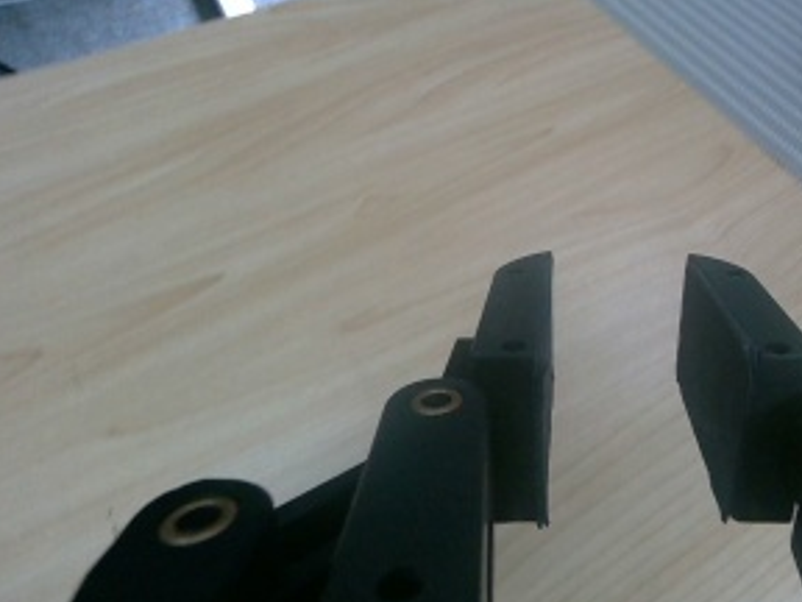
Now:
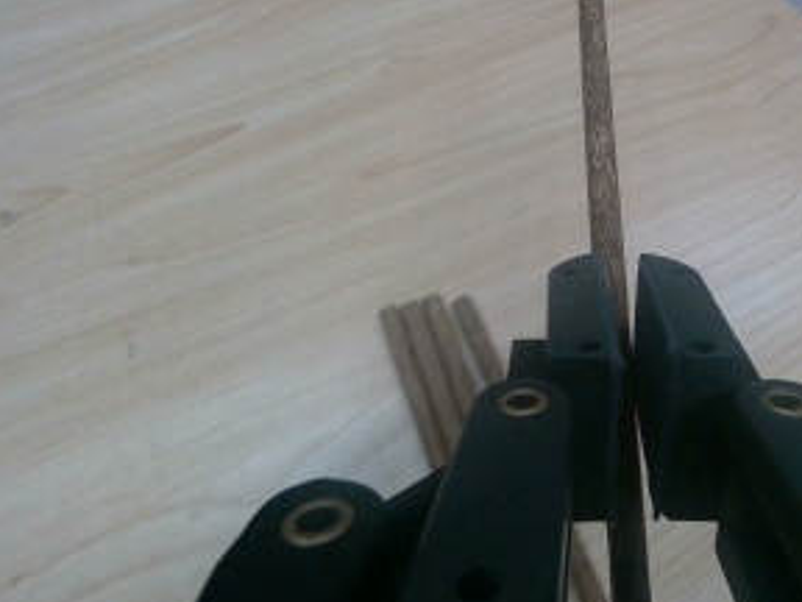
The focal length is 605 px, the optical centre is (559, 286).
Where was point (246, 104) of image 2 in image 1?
[223, 252]
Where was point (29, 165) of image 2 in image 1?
[2, 326]
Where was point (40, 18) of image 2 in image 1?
[10, 159]
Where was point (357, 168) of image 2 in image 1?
[337, 320]
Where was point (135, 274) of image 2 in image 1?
[116, 446]
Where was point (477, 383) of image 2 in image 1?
hidden
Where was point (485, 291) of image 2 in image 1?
hidden
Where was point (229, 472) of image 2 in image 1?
out of view
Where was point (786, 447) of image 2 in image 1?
on the gripper
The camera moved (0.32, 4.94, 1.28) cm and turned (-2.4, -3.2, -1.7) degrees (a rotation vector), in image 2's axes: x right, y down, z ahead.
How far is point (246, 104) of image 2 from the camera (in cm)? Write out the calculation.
Match in image 1: (223, 252)
Lens distortion: small
Without the rotation = (223, 252) rotated by (2.4, 3.2, 1.7) degrees = (266, 219)
Shift in y = 219 - 104 = 115 px
Pixels from centre = 219 - 286 = -67 px
Depth = (focal length × move down - pixels from centre × move ahead) / shift = (605 × 4.94 - (-67) × 1.28) / 115 = (2988.7 - (-85.76)) / 115 = 3074.46 / 115 = 26.7 cm
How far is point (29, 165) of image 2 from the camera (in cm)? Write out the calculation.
Match in image 1: (2, 326)
Lens distortion: small
Without the rotation = (2, 326) rotated by (2.4, 3.2, 1.7) degrees = (62, 284)
Shift in y = 284 - 165 = 119 px
Pixels from centre = 284 - 286 = -2 px
Depth = (focal length × move down - pixels from centre × move ahead) / shift = (605 × 4.94 - (-2) × 1.28) / 119 = (2988.7 - (-2.56)) / 119 = 2991.26 / 119 = 25.1 cm
